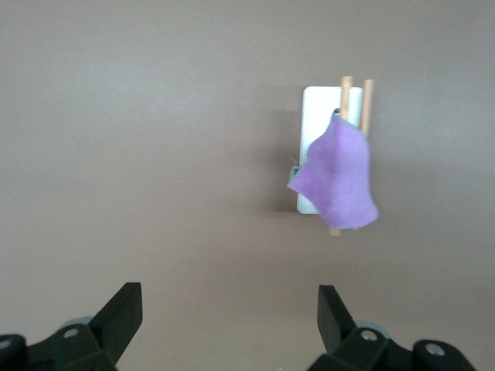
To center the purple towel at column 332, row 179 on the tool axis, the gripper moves 5.3 in to the right and 2.0 in up.
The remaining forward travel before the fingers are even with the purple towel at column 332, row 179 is 11.6 in.
